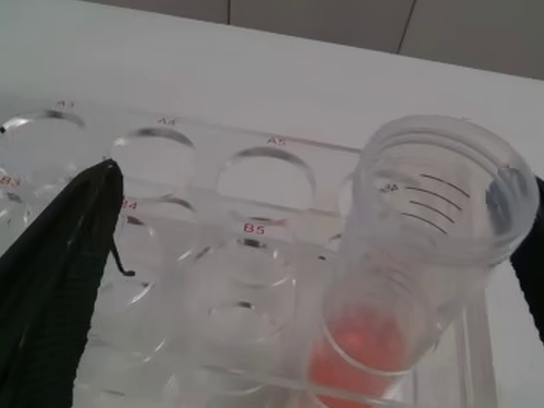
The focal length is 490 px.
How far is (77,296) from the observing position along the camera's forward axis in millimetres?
91

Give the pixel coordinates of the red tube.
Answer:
[412, 266]

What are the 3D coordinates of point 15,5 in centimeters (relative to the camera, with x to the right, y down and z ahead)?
(-17.4, -13.5, 32.0)

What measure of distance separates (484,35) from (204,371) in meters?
0.927

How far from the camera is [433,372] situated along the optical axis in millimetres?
181

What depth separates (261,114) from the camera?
0.265 metres

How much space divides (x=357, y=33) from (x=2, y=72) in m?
0.934

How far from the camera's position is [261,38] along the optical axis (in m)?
0.311

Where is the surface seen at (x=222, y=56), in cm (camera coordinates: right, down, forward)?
(-3.0, -9.1, 29.5)

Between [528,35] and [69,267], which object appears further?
[528,35]

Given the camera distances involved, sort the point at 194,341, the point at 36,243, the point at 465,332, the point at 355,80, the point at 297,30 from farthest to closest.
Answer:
the point at 297,30, the point at 355,80, the point at 465,332, the point at 194,341, the point at 36,243

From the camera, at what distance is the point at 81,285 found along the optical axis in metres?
0.094

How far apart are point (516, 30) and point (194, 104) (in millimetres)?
791

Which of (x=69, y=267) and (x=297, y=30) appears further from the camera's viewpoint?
(x=297, y=30)

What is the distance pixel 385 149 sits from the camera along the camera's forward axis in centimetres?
9.1

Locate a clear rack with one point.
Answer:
(15, 228)

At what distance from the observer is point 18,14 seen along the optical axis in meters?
0.313

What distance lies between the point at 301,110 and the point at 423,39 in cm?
84.6

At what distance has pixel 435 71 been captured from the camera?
30.8 centimetres
